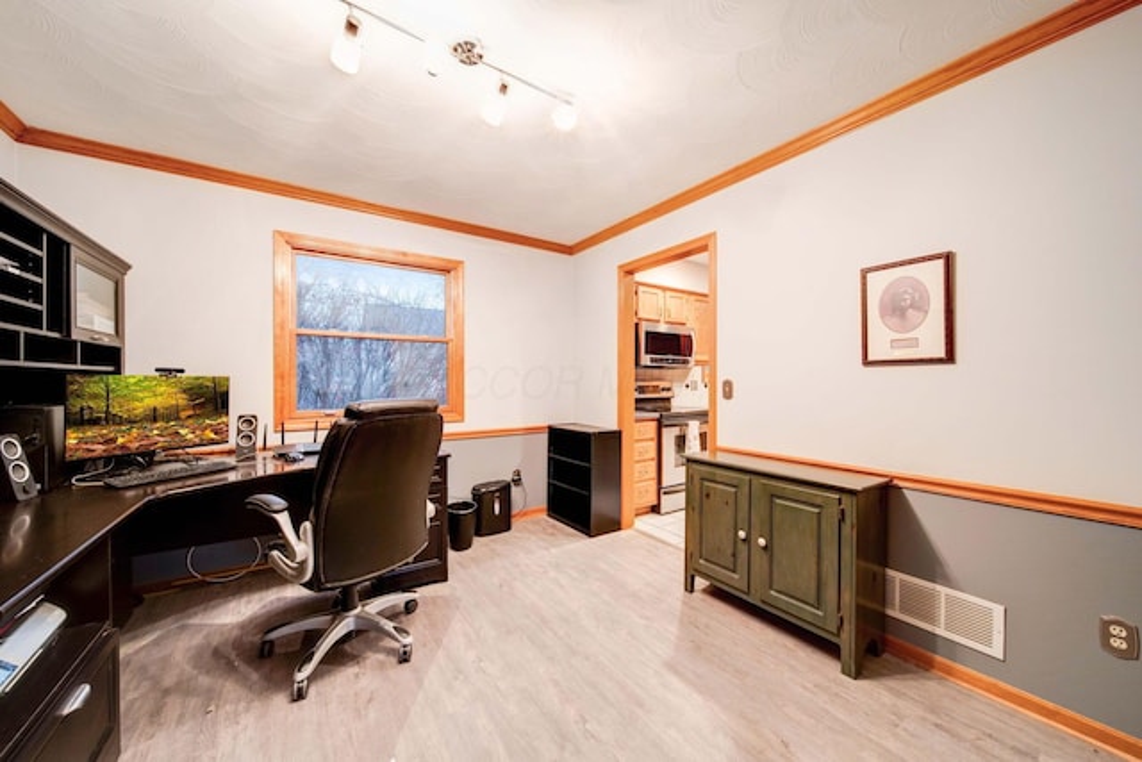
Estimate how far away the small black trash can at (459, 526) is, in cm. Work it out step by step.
Edge pixels: (461, 499), (461, 552)
Physical size ≈ 38.4 cm
Size in the image = 552 - 499 = 53 px
Focal length ≈ 440 px
Distance from the camera = focal length · physical size / size in the image = 440 · 38.4 / 53 = 318.8 cm
